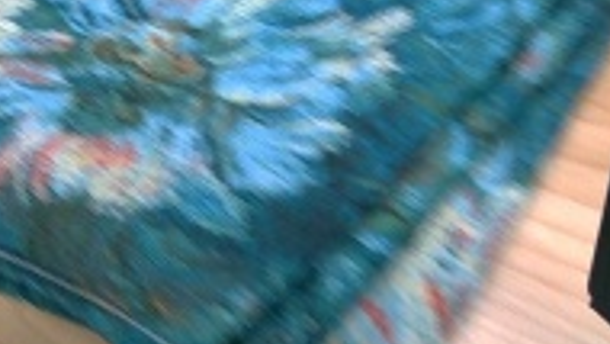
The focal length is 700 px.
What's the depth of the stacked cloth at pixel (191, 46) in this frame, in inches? That's 6.5 in.
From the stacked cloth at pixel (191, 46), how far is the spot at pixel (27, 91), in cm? Around 4.1 cm.
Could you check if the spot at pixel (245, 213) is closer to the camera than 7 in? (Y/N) Y
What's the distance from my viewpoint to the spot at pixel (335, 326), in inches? Close to 5.5 in.
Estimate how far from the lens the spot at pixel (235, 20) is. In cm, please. Its depth is about 17.1 cm.
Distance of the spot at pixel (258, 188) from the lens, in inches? That's 5.4 in.
